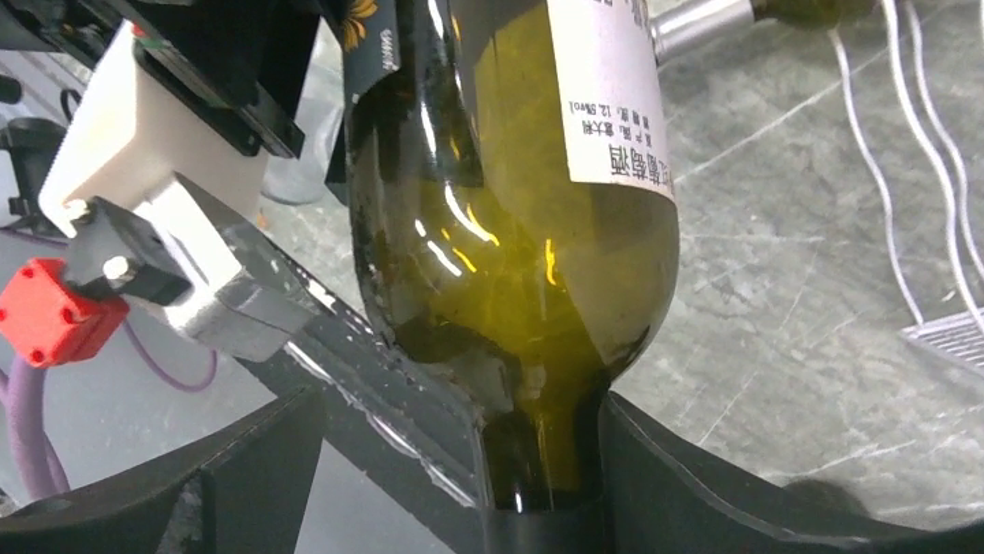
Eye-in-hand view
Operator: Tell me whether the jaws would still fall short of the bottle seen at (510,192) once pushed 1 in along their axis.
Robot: nope
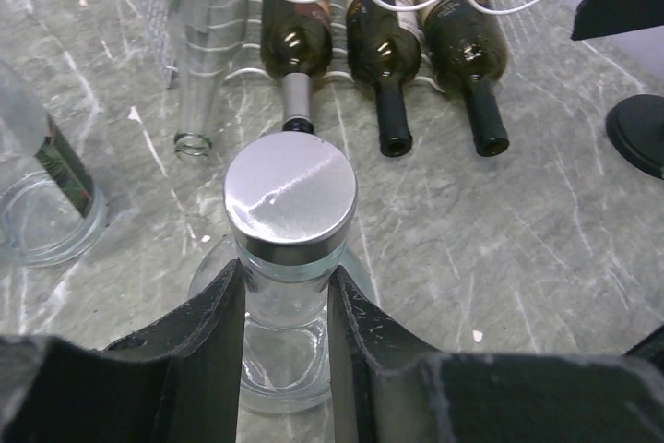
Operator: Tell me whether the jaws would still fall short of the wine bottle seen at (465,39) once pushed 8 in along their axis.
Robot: yep
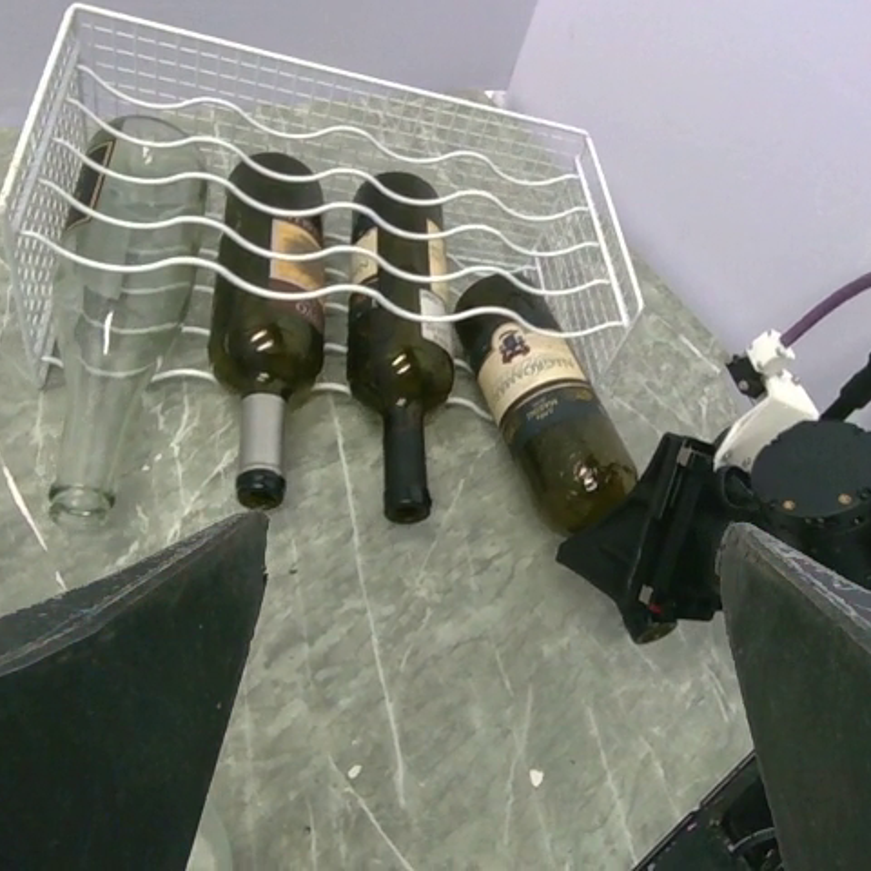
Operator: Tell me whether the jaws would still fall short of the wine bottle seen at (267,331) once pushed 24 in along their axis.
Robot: nope
